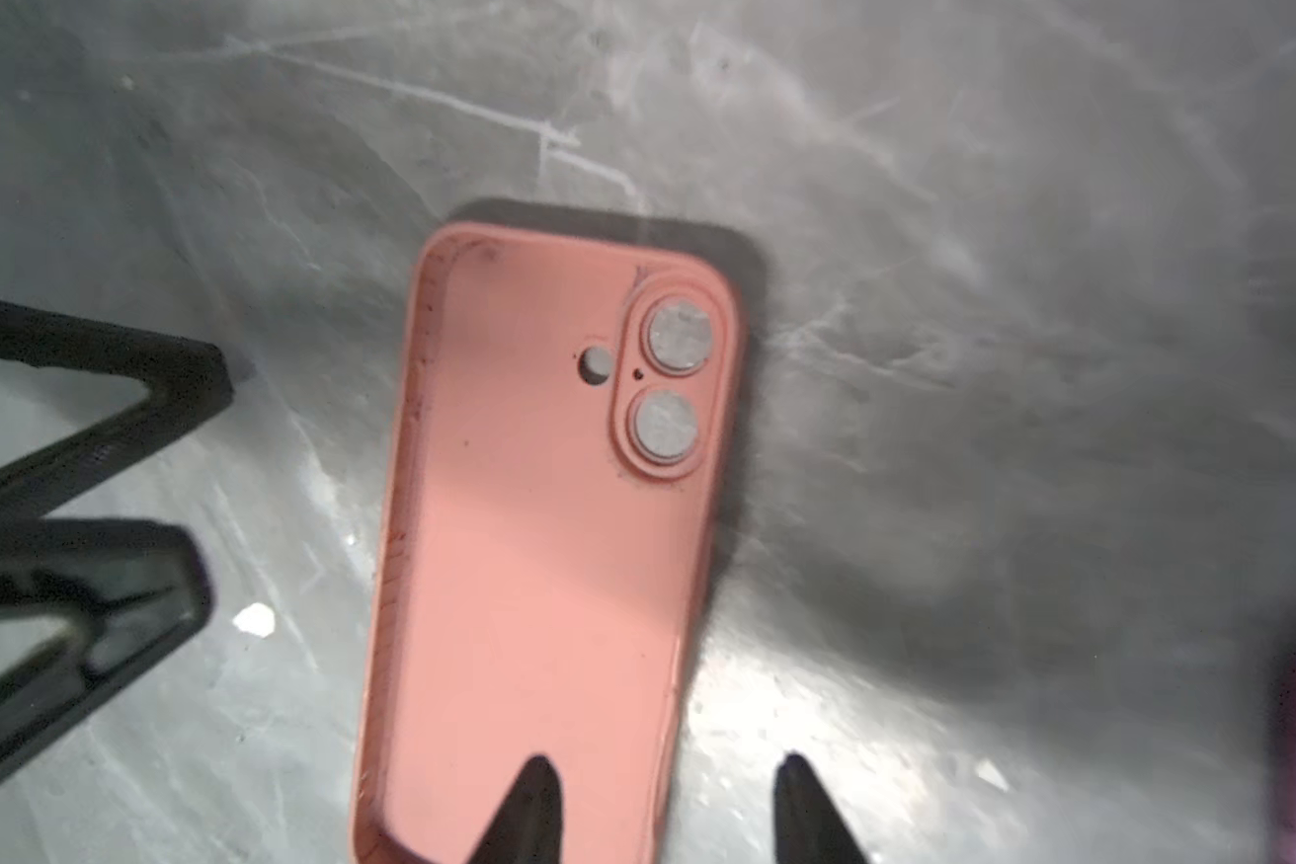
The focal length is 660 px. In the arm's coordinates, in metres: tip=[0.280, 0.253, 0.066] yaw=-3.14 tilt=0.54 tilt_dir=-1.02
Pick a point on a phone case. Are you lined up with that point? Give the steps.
Phone case: pixel (546, 530)
Going straight down, the gripper lands at: (718, 658)
Offset right in the picture ≈ -0.039 m
Offset up in the picture ≈ 0.024 m
Picture right, in the arm's axes = (cos(yaw), sin(yaw)) = (cos(-3.14), sin(-3.14)) = (-1.000, -0.002)
Picture up, in the arm's axes = (-sin(yaw), cos(yaw)) = (0.002, -1.000)
Move = offset right × picture right + offset up × picture up = -0.039 × (-1.000, -0.002) + 0.024 × (0.002, -1.000) = (0.039, -0.024) m
Target = tip + move = (0.280, 0.253) + (0.039, -0.024) = (0.319, 0.229) m
Length of the move = √(0.039² + (-0.024)²) = 0.046 m
Lined up (within 0.02 m)? 0.046 ≥ 0.02, so no
